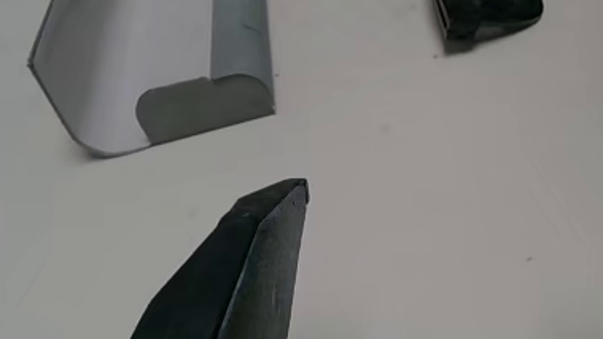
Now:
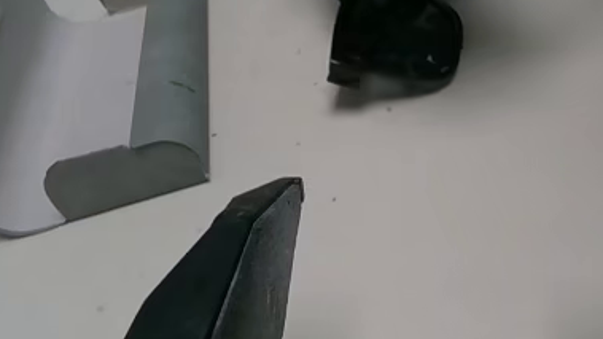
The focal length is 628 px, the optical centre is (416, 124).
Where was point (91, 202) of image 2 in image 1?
[173, 129]
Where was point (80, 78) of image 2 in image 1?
[152, 27]
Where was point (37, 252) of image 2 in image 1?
[128, 169]
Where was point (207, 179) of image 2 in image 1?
[273, 111]
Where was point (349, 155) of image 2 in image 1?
[398, 91]
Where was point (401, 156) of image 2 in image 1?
[444, 93]
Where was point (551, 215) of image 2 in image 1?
[575, 140]
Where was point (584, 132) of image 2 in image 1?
out of view
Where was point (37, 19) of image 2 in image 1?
out of view
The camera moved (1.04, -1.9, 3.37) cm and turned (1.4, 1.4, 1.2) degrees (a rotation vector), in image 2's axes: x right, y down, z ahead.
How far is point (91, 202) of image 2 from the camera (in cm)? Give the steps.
Match in image 1: (173, 129)
Lens distortion: small
Corrected for the turn = (173, 129) rotated by (-1.4, -1.4, -1.2) degrees = (155, 150)
Parallax in x = 155 - 91 = 64 px
Pixels from centre = 155 - 416 = -261 px
Depth = (focal length × move right - pixels from centre × move ahead) / parallax = (628 × 1.04 - (-261) × 3.37) / 64 = (653.12 - (-879.57)) / 64 = 1532.69 / 64 = 23.9 cm
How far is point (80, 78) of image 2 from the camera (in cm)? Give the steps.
Match in image 1: (152, 27)
Lens distortion: small
Corrected for the turn = (152, 27) rotated by (-1.4, -1.4, -1.2) degrees = (133, 47)
Parallax in x = 133 - 80 = 53 px
Pixels from centre = 133 - 416 = -283 px
Depth = (focal length × move right - pixels from centre × move ahead) / parallax = (628 × 1.04 - (-283) × 3.37) / 53 = (653.12 - (-953.71)) / 53 = 1606.83 / 53 = 30.3 cm
